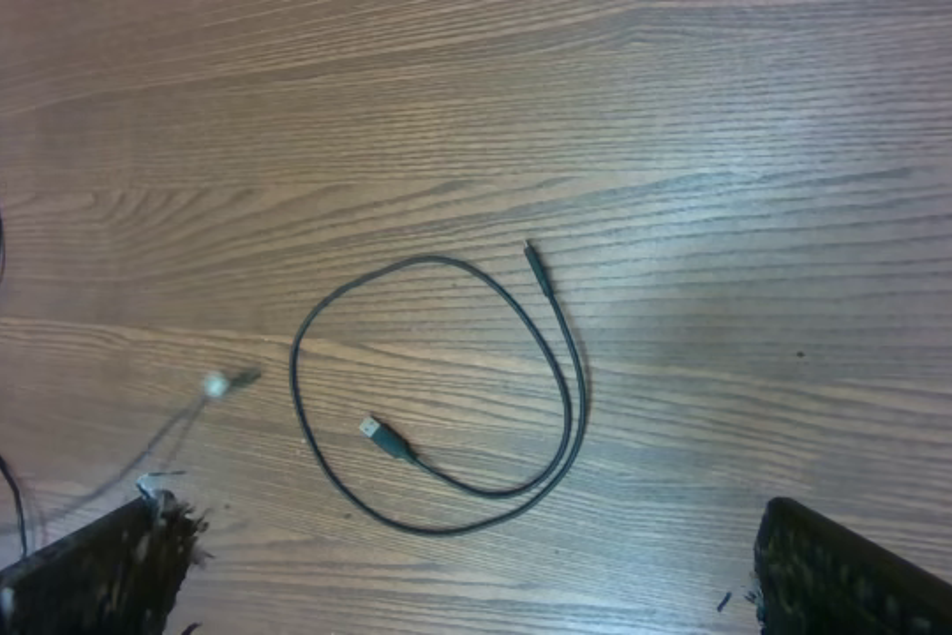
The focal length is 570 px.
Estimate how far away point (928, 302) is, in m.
0.31
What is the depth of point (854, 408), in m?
0.33
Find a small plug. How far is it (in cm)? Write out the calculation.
Position in the image: (383, 434)
Edge pixels: (363, 421), (414, 459)
Size in the image = sqrt((414 - 363)^2 + (459 - 421)^2) = 64 px
True size ≈ 4.9 cm
Distance = focal length * true size / size in the image = 570 * 4.9 / 64 = 43.6 cm
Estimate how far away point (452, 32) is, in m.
0.39
